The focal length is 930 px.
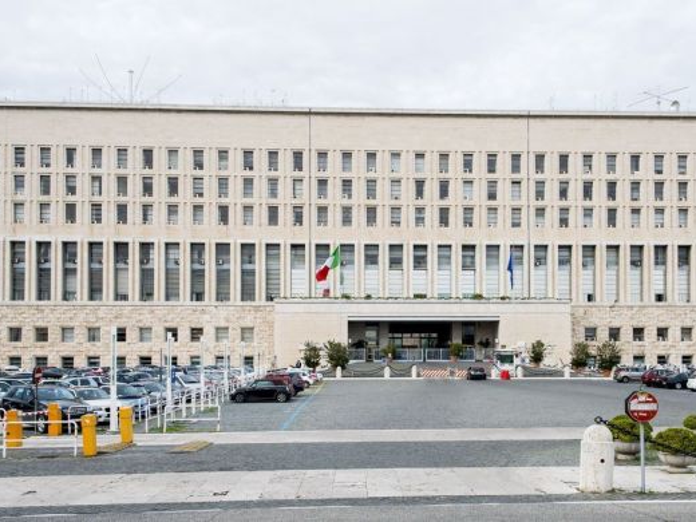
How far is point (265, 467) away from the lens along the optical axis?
2226 centimetres

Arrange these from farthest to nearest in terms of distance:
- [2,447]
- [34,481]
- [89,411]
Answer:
[89,411] > [2,447] > [34,481]

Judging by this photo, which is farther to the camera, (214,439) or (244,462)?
(214,439)

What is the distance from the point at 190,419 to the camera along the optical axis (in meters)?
33.4

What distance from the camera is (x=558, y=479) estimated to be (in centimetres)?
1963

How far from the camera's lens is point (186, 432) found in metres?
31.0

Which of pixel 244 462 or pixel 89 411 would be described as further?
pixel 89 411

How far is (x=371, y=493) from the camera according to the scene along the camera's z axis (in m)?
18.4

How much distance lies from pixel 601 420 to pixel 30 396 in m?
26.2

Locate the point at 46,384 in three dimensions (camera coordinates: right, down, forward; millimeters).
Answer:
(-12932, 5323, 40720)

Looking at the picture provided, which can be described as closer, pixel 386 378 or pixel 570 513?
pixel 570 513

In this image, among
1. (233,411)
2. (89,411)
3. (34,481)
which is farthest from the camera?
(233,411)

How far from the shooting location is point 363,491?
730 inches

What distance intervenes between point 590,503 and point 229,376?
4690cm

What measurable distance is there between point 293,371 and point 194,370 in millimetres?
11231

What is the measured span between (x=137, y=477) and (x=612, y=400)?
98.7 feet

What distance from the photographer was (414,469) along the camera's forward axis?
847 inches

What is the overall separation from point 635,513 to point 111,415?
20.5m

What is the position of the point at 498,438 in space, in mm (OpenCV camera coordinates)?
(4576, 5396, 28032)

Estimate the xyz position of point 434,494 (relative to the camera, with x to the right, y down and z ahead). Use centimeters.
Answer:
(169, 457, 1812)

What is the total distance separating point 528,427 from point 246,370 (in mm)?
45062

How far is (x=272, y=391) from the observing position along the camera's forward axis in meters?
46.0

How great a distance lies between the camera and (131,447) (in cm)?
2720
